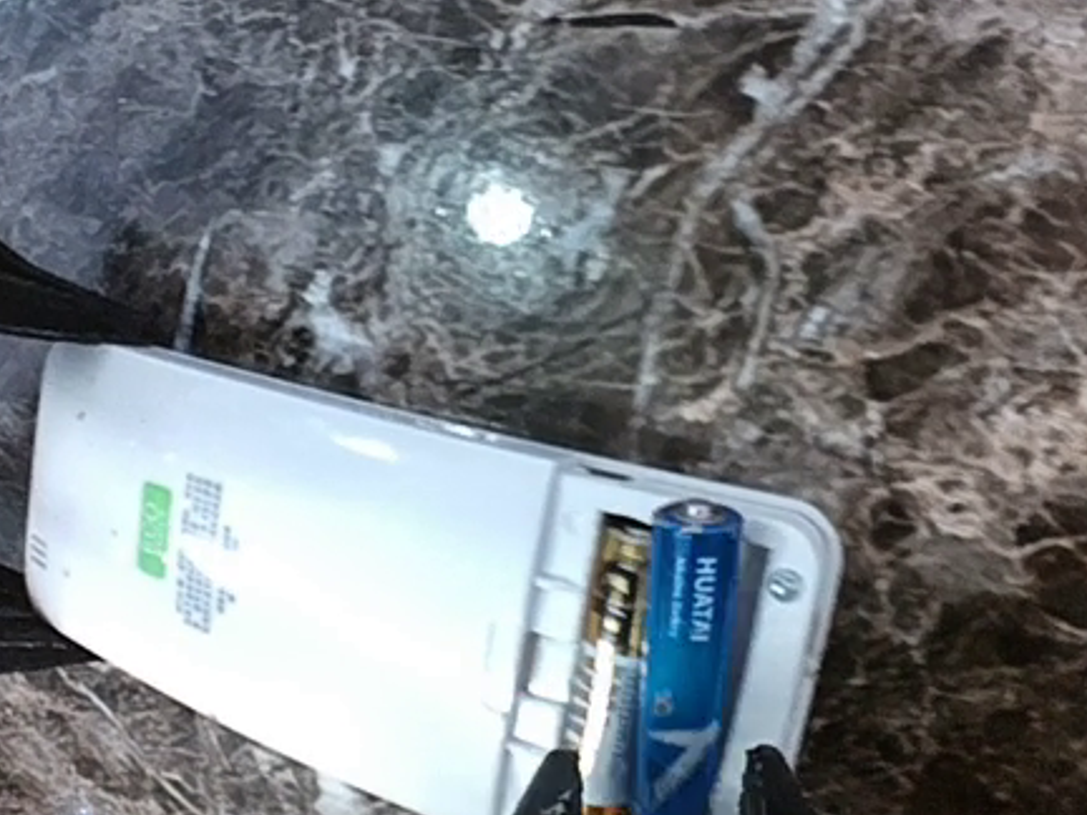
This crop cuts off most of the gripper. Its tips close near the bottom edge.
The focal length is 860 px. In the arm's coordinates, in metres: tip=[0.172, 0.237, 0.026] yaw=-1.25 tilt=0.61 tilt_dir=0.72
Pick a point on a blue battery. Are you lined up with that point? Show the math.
Blue battery: pixel (695, 557)
Where the gripper would land if it went straight down: (666, 778)
Error right in the image ≈ 0.005 m
Error up in the image ≈ 0.029 m
Image right, in the arm's axes = (cos(yaw), sin(yaw)) = (cos(-1.25), sin(-1.25)) = (0.315, -0.949)
Image up, in the arm's axes = (-sin(yaw), cos(yaw)) = (0.949, 0.315)
Move = error right · image right + error up · image up = 0.005 · (0.315, -0.949) + 0.029 · (0.949, 0.315) = (0.029, 0.004) m
New position = tip + move = (0.172, 0.237) + (0.029, 0.004) = (0.201, 0.241) m
Length of the move = √(0.029² + 0.004²) = 0.029 m
Lined up (within 0.02 m)? 0.029 ≥ 0.02, so no
